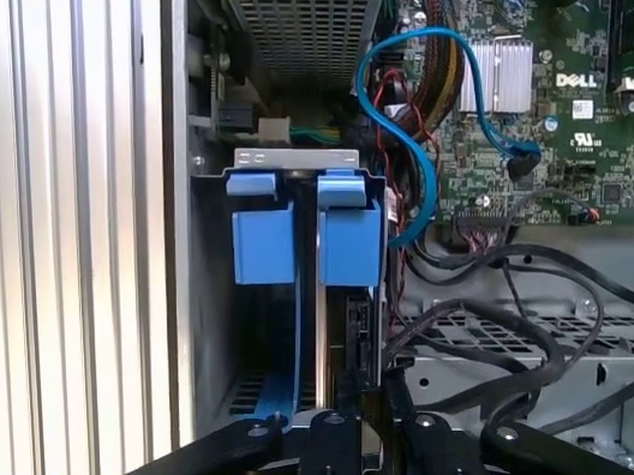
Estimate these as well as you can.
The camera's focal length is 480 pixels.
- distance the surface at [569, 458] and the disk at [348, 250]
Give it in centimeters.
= 9
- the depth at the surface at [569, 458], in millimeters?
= 88
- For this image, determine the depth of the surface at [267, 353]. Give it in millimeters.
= 300
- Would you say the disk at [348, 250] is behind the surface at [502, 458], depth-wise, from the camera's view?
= Yep
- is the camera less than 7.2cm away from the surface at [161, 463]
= Nope
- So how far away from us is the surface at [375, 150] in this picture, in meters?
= 0.24
